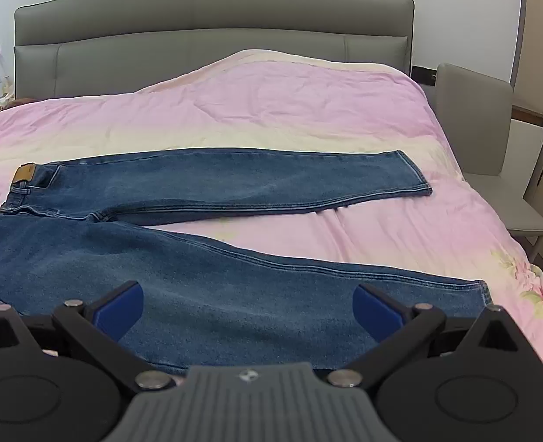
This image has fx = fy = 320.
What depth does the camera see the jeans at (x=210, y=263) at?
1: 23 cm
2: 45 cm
2
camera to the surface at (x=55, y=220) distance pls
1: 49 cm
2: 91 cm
1
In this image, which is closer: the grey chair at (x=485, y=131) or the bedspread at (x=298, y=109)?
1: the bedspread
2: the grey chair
1
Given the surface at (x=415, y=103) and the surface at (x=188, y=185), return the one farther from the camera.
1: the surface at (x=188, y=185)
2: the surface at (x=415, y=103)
2
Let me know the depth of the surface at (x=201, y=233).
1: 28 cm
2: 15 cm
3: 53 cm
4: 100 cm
3
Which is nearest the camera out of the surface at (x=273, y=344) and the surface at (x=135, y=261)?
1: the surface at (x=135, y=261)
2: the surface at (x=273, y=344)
2
